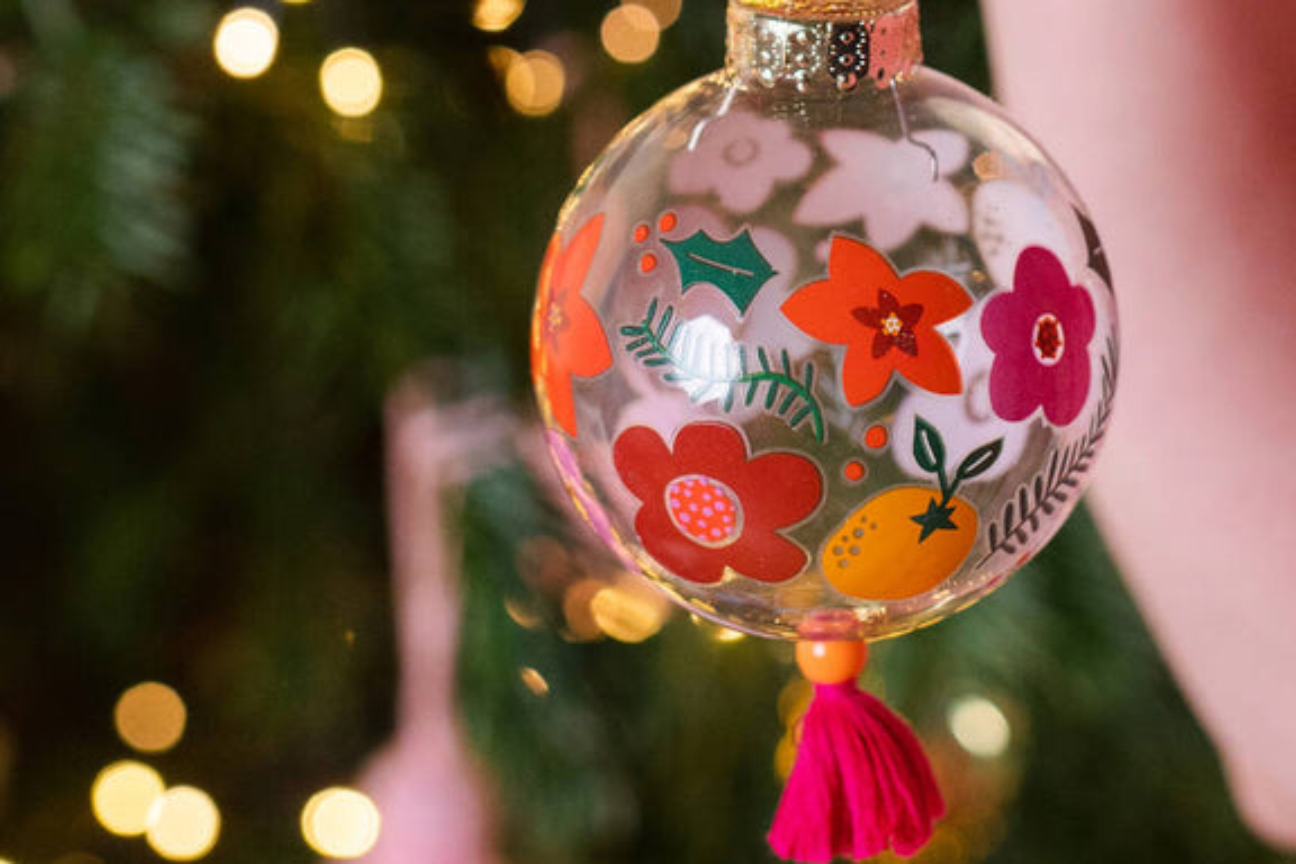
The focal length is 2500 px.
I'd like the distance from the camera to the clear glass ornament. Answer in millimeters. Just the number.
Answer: 352
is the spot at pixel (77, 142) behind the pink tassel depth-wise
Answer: Yes
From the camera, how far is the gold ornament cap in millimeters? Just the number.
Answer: 364
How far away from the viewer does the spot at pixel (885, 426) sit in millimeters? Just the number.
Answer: 353
